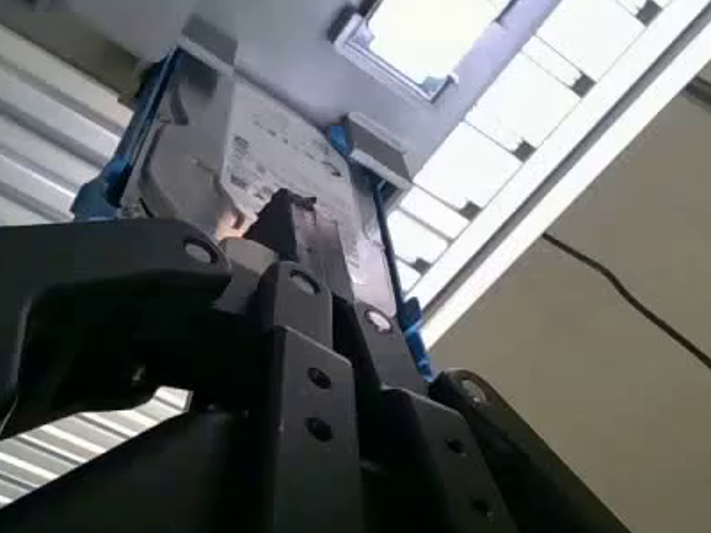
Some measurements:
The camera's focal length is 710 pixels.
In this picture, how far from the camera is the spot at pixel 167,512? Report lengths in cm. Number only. 7
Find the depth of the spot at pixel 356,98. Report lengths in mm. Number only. 338
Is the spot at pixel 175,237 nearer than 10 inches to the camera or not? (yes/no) yes
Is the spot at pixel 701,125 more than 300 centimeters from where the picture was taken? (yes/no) no
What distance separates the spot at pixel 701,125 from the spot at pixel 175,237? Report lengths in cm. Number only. 145
